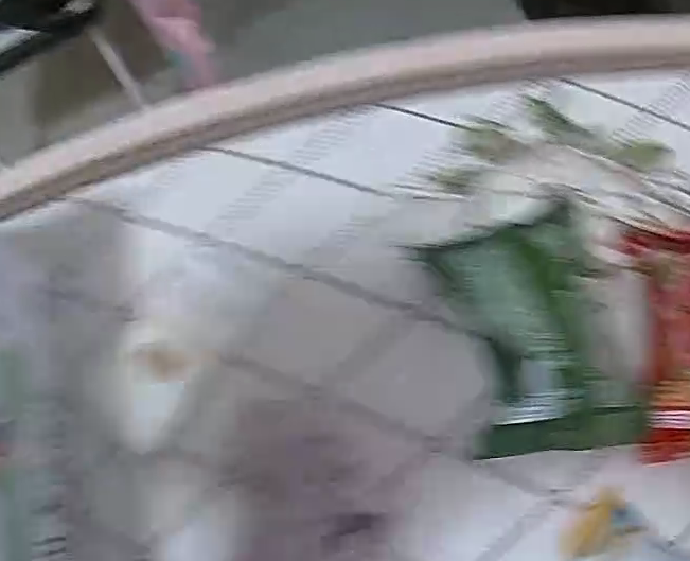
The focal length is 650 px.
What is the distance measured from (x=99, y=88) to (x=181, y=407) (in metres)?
1.398

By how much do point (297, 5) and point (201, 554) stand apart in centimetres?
75.0

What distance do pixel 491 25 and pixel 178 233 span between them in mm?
572

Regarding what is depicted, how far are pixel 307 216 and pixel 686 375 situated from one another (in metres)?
0.217

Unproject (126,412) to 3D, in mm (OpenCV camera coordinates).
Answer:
(-123, 70, 349)

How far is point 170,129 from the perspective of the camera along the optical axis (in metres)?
0.417

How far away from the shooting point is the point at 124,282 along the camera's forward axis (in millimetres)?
381

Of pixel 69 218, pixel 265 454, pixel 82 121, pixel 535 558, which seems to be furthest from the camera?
pixel 82 121

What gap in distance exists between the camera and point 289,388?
335mm

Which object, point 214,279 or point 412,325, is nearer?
point 412,325

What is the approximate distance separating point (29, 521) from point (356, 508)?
0.553 feet

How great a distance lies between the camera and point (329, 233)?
1.195ft

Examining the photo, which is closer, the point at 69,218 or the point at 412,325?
the point at 412,325

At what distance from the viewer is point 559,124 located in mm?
365

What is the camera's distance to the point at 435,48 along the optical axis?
1.314 feet

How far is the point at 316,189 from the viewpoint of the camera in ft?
1.236

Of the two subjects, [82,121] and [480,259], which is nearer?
[480,259]

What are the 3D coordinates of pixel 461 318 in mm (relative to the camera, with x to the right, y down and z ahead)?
(59, 19, 331)

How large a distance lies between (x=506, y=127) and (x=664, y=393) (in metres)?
0.179

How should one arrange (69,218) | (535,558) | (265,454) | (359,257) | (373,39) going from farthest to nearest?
(373,39), (69,218), (359,257), (265,454), (535,558)

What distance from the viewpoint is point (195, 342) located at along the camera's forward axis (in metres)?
0.356

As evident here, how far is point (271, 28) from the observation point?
0.844 m

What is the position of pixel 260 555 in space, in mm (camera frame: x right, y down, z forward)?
(-44, 136, 305)
